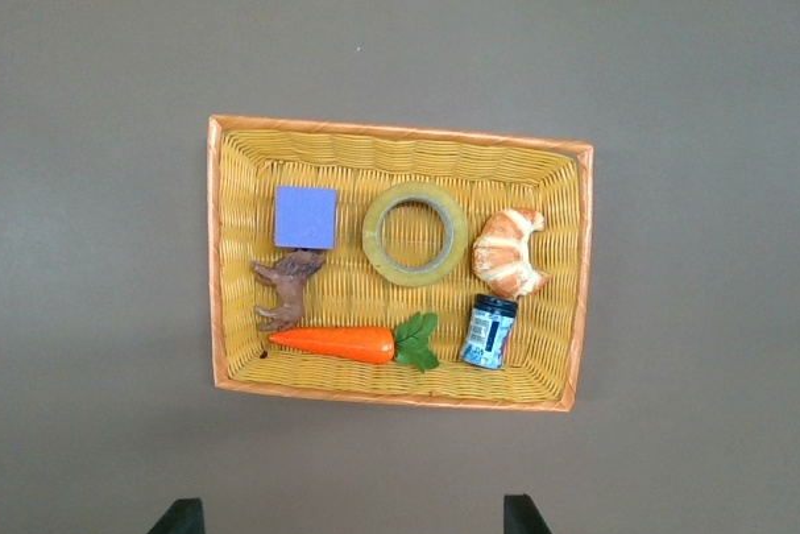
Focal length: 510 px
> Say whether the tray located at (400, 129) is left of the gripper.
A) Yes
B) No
B
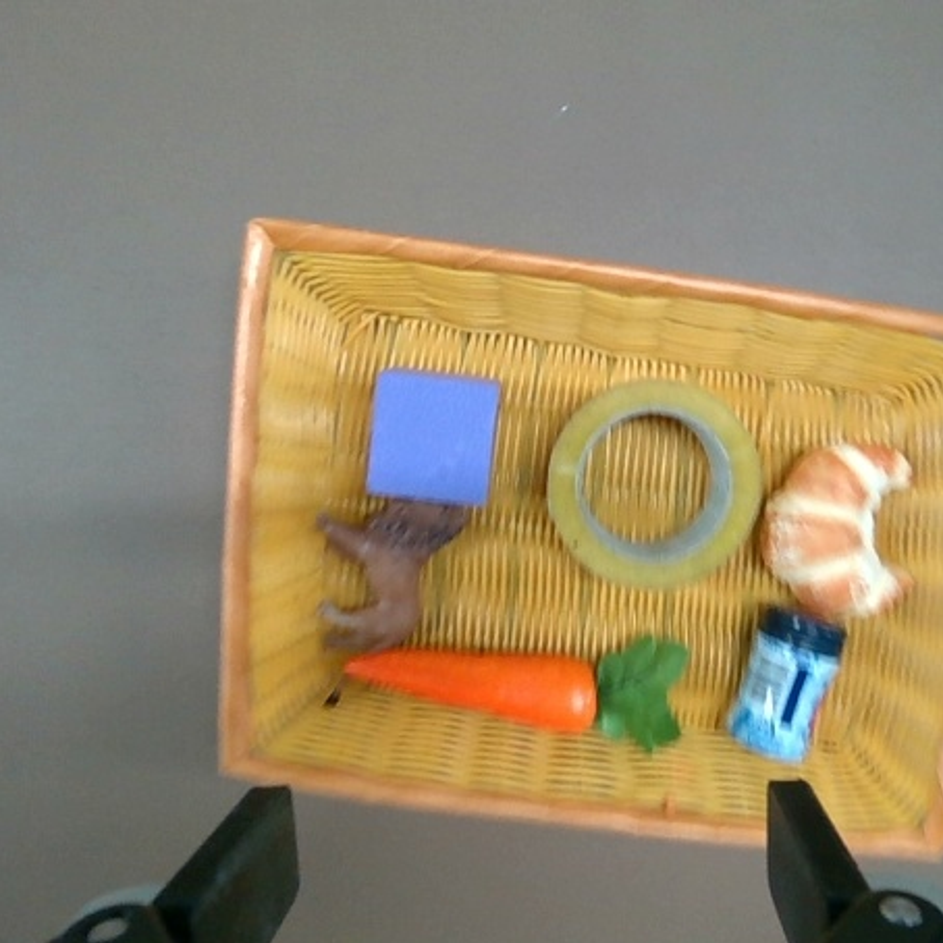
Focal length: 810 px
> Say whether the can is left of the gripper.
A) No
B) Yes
A
